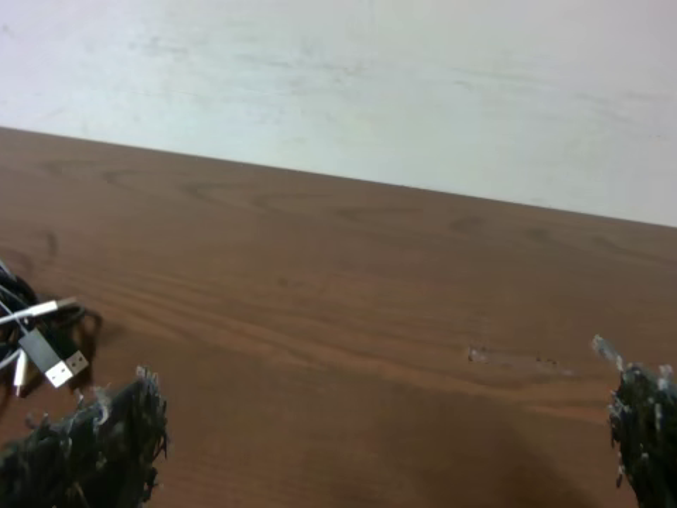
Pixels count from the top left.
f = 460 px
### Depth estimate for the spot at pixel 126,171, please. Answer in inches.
24.0

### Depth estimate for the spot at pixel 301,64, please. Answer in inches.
22.3

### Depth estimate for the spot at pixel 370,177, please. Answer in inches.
24.3

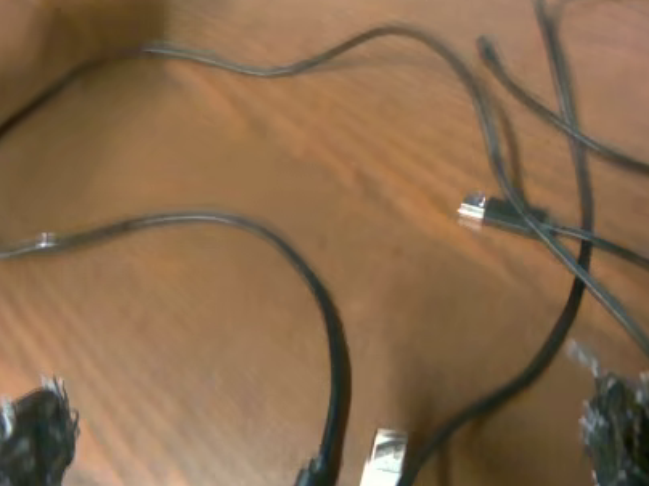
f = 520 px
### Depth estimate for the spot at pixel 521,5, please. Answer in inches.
13.5

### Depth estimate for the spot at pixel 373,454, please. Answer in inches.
8.3

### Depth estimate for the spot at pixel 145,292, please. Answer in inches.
10.5

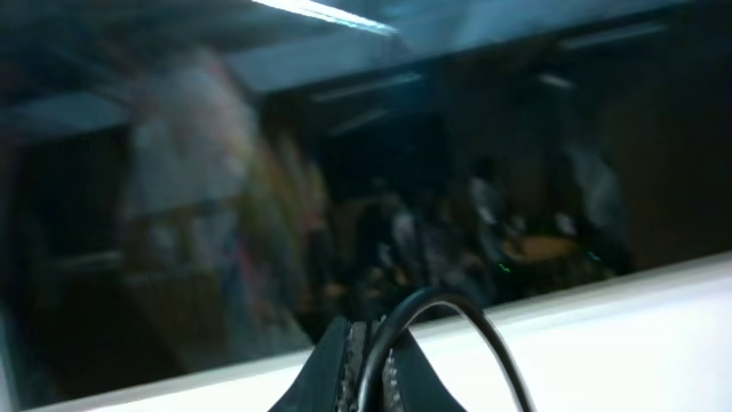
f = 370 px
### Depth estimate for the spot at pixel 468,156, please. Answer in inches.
22.5

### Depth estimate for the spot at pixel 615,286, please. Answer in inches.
22.9

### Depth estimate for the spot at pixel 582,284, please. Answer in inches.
23.2

